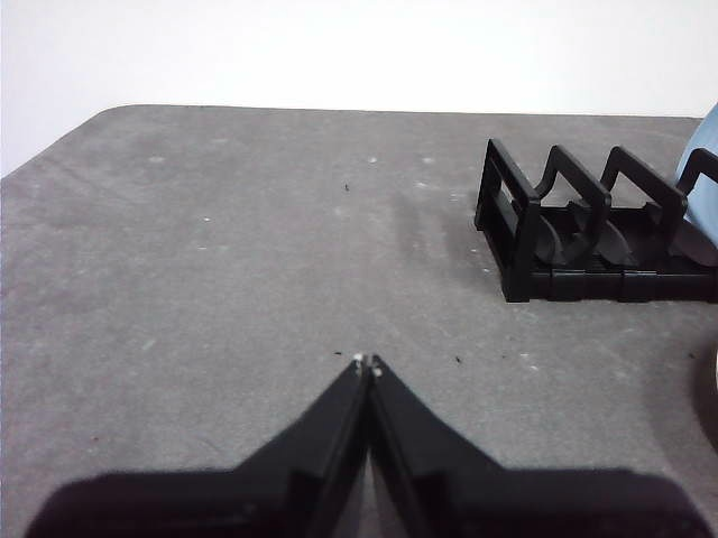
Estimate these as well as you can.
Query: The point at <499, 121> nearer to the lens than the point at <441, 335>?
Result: No
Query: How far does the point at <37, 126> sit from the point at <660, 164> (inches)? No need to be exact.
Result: Around 33 inches.
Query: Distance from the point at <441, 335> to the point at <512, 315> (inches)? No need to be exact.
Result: Roughly 2 inches.
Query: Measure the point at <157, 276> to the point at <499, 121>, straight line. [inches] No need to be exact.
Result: roughly 21 inches
